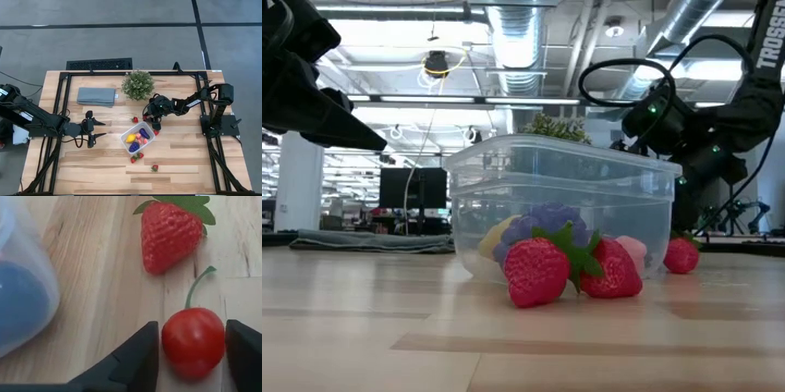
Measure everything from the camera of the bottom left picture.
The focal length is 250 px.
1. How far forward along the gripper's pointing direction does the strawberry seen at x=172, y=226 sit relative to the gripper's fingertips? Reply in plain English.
Measured along the approach axis, the fingertips are short of the strawberry seen at x=172, y=226 by 2.2 cm.
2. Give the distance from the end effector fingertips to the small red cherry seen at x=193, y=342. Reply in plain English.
The small red cherry seen at x=193, y=342 lies roughly 1.6 cm from the fingertips.
